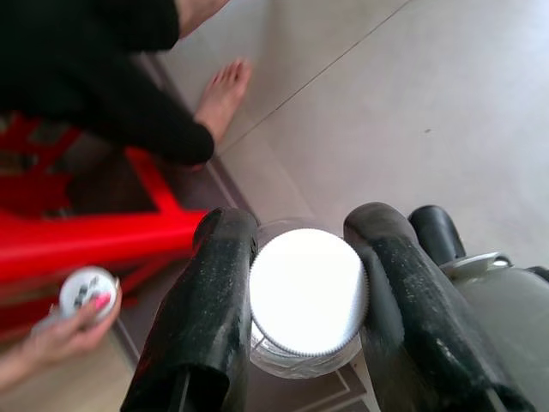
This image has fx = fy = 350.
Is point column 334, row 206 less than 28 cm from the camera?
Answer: No
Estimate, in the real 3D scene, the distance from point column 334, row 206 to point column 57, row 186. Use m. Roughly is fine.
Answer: 0.70 m
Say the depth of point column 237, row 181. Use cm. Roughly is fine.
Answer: 72 cm
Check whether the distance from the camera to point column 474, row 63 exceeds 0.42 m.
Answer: Yes
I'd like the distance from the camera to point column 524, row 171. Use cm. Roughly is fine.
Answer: 55 cm
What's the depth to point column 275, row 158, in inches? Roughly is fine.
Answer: 27 in
